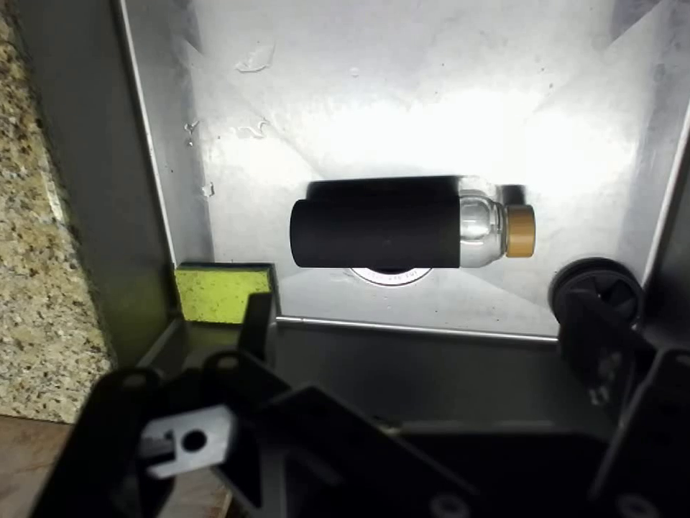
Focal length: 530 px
How much distance separates the camera from the surface at (335,275) in centimetres? Roughly is fine. Digits only.
63
For this image, determine the depth of the yellow-green sponge located at (222,294). Measure in centimetres. Roughly is fine. Digits only.
65
Who is nearer to the camera, the bottle located at (376,234) or the round drain located at (393,278)?
bottle
